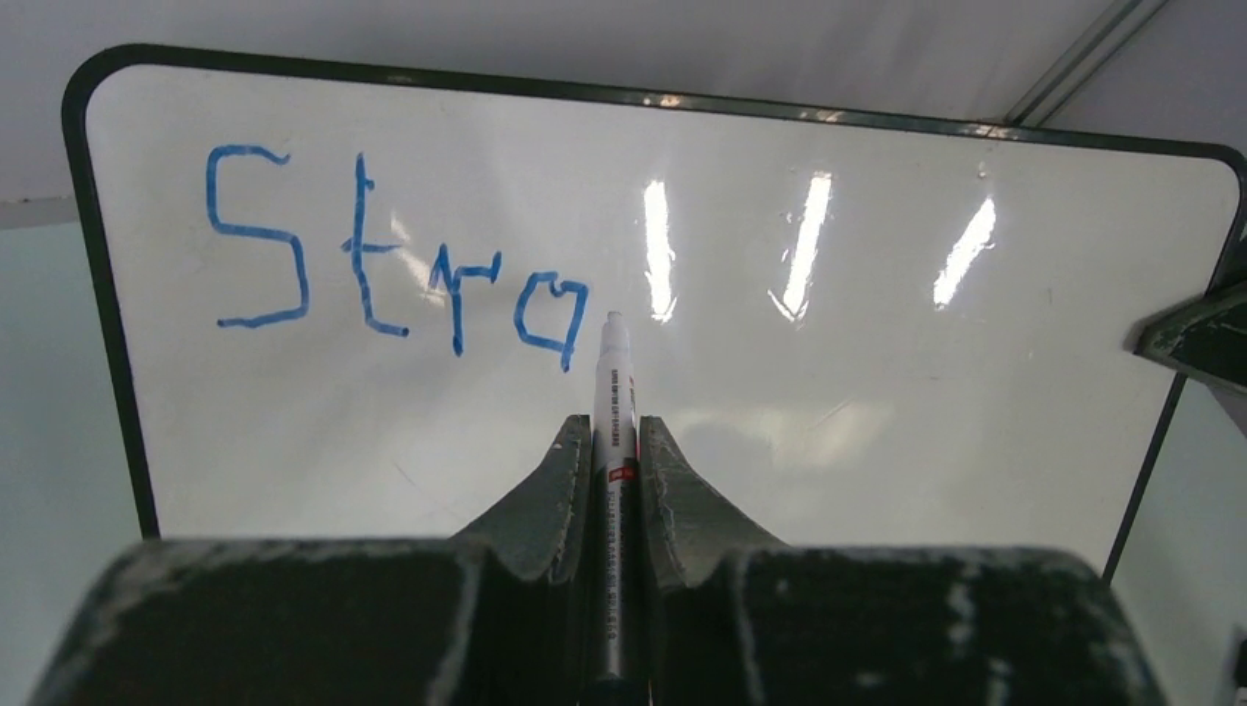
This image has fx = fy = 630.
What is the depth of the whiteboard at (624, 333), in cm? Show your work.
Actual size ≈ 42.0 cm
Edges: (97, 286), (1172, 383)
Apparent size = sqrt((1172 - 97)^2 + (383 - 286)^2) = 1079 px
Depth = focal length * actual size / apparent size = 630 * 42.0 / 1079 = 24.5 cm
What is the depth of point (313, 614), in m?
0.033
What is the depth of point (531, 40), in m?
0.425
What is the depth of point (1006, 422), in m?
0.272
